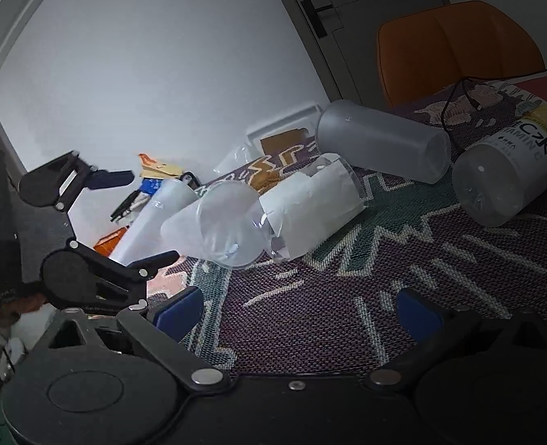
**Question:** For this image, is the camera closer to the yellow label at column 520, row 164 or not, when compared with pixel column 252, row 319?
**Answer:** Yep.

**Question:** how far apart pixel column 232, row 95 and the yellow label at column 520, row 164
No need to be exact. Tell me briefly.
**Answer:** That's roughly 171 cm.

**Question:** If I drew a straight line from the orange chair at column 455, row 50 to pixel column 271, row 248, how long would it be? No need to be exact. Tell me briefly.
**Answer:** Roughly 73 cm.

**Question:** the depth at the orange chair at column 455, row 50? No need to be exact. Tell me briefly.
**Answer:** It's about 59 cm away.

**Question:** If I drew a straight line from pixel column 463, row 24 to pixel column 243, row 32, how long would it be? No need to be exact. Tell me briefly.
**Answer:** The distance is about 123 cm.

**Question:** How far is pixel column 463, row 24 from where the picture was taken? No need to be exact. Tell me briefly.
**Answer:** 55 cm.

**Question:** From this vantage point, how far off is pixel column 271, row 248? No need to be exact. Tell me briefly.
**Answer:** 27 cm or so.

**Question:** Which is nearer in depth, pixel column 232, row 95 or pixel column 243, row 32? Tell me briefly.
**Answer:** Looks like pixel column 243, row 32.

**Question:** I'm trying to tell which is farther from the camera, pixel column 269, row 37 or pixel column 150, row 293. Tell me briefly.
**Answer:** Pixel column 269, row 37 is farther.

